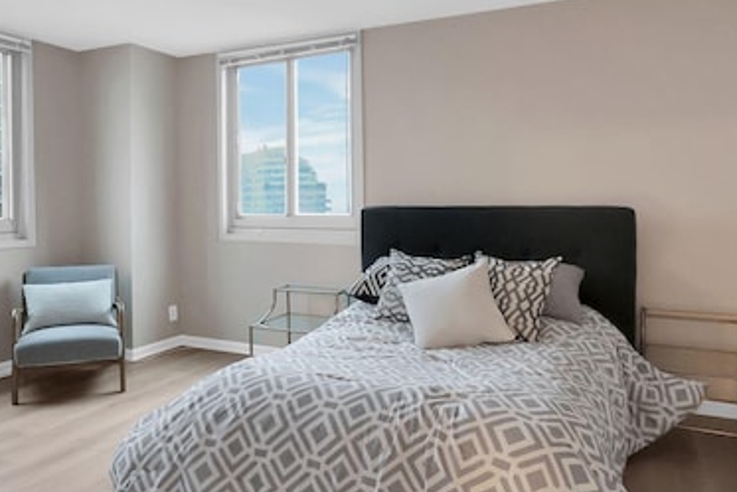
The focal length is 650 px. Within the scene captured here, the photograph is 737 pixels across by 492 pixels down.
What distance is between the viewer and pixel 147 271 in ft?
16.2

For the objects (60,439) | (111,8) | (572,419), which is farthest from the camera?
(111,8)

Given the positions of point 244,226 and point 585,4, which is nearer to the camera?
point 585,4

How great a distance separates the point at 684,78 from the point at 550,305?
4.87ft

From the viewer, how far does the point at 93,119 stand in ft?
16.1

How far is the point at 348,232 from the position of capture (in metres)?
4.72

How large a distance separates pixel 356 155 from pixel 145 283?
1910 millimetres

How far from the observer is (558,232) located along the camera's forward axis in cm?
395

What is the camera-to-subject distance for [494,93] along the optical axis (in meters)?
4.27

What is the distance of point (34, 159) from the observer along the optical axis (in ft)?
14.8

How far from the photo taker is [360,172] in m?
4.62

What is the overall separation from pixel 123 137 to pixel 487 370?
3481mm

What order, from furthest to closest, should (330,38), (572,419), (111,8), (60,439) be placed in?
(330,38) → (111,8) → (60,439) → (572,419)

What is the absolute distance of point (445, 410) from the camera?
2053mm

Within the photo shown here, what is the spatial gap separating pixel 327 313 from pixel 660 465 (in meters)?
2.35

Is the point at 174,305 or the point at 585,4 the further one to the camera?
the point at 174,305

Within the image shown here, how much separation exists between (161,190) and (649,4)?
138 inches

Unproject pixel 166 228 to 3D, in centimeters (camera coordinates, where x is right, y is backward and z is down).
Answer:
(-165, -518, -14)

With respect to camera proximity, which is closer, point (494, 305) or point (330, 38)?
point (494, 305)

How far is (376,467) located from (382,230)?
2452 mm

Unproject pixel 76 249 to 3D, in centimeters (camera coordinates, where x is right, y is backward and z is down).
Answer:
(-229, -490, 3)

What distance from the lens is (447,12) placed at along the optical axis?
14.1ft

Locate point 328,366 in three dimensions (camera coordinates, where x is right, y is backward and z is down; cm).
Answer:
(-16, -250, 47)
